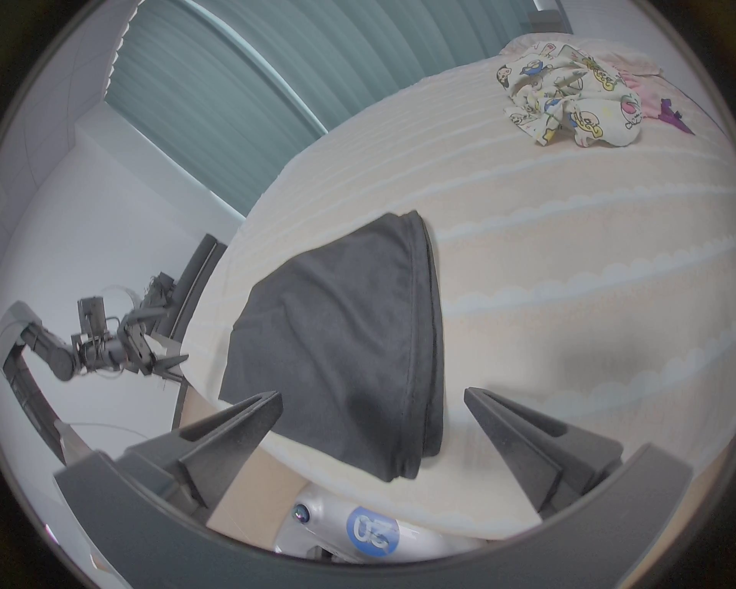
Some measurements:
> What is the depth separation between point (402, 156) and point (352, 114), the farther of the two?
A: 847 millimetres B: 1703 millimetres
A
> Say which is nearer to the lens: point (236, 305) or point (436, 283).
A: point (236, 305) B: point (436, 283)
B
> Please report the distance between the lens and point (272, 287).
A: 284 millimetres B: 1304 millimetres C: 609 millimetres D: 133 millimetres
A
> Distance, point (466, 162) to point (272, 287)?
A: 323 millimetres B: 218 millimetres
A
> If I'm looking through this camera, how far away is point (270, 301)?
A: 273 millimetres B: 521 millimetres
A
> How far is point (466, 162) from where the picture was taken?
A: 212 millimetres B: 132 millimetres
A
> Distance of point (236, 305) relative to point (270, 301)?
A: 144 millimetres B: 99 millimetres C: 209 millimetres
C
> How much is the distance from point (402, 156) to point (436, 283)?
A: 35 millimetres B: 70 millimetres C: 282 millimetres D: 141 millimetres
C
